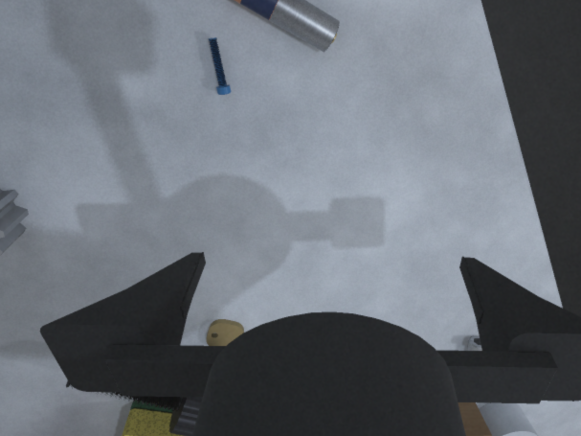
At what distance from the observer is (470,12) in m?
0.192

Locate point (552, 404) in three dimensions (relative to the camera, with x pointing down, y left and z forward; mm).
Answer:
(150, -210, 325)

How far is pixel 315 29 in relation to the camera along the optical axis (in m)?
0.180

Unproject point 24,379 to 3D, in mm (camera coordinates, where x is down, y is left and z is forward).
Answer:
(99, 162, 279)

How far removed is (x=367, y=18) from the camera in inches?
7.54

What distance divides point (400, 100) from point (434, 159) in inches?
1.50

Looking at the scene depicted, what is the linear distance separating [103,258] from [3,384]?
11.6cm

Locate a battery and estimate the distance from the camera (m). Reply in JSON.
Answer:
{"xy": [292, 15], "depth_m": 0.177}

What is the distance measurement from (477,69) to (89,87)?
0.592ft

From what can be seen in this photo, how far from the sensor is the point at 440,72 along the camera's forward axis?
203mm

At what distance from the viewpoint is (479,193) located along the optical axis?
0.769ft

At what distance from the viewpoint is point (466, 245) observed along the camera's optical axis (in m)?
0.250

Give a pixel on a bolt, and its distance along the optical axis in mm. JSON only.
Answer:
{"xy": [218, 68], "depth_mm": 195}

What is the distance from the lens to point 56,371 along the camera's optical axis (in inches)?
10.92

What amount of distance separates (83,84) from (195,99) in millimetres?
48

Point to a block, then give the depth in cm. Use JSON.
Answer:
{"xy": [475, 427], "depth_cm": 29.6}

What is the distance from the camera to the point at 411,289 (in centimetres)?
26.4

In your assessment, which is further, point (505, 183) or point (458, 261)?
point (458, 261)

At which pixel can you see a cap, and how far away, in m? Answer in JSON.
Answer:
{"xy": [509, 429], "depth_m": 0.297}

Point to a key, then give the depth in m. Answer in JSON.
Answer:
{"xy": [223, 332], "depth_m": 0.266}

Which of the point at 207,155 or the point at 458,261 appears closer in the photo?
the point at 207,155
